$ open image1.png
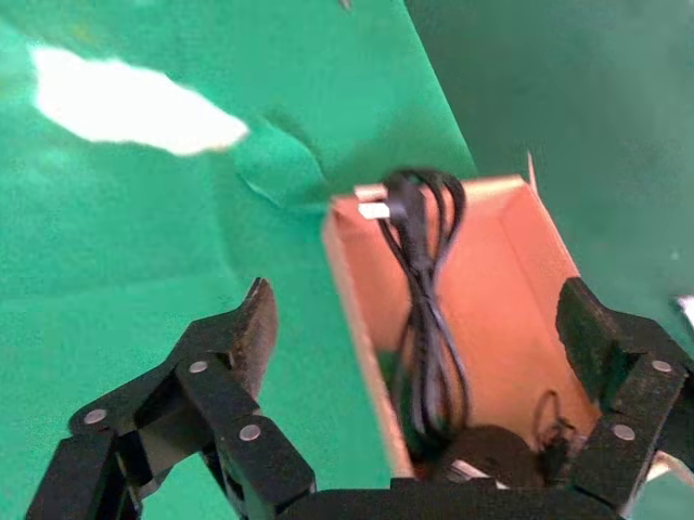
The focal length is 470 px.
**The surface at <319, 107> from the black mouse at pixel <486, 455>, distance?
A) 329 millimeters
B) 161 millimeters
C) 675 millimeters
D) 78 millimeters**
A

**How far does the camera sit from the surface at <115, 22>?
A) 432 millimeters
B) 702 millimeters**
A

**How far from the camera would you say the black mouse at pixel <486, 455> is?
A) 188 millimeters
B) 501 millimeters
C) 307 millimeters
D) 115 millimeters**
C

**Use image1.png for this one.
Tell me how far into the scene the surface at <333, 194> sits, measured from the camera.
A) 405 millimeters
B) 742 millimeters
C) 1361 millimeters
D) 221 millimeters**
A

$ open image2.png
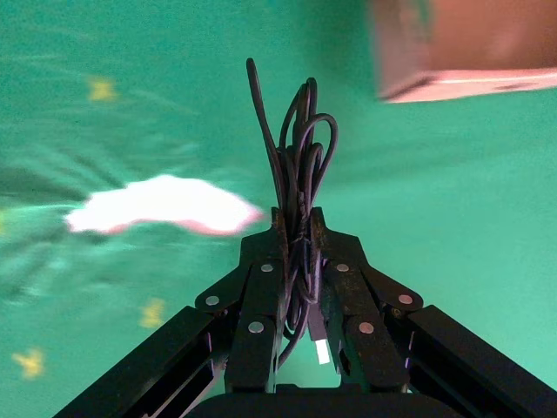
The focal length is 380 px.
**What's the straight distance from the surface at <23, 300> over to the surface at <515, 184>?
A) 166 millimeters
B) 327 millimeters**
B

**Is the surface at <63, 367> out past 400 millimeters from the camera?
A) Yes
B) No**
B

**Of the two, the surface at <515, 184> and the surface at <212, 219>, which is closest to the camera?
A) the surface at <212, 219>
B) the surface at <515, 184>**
A

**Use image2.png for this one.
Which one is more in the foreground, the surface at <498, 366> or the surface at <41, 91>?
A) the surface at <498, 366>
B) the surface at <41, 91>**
A

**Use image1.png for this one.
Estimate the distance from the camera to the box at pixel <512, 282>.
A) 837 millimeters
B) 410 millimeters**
B

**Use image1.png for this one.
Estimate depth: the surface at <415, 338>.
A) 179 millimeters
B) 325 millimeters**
B

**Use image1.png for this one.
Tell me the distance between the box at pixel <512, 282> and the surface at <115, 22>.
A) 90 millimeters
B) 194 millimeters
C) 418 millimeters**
C

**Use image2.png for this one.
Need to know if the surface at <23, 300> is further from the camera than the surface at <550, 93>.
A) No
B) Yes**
A

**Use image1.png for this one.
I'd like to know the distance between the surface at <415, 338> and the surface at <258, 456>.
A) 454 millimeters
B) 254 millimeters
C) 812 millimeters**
B

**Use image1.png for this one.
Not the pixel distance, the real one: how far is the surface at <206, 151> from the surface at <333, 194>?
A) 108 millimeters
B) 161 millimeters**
A

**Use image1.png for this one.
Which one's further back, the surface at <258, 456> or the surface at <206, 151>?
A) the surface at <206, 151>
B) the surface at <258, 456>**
A

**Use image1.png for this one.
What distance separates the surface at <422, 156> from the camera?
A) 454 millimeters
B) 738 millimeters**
A

